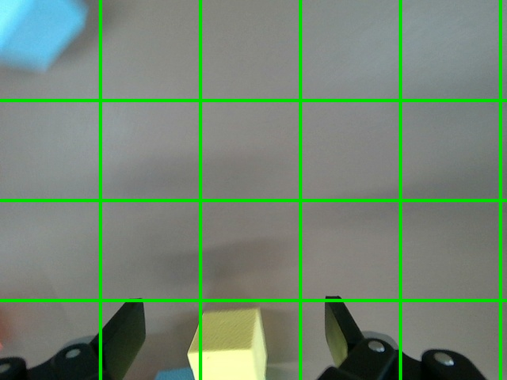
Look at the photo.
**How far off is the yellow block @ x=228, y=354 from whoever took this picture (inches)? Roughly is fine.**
11 inches

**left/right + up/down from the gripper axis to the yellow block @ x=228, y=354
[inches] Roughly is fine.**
0 inches to the left, 4 inches down

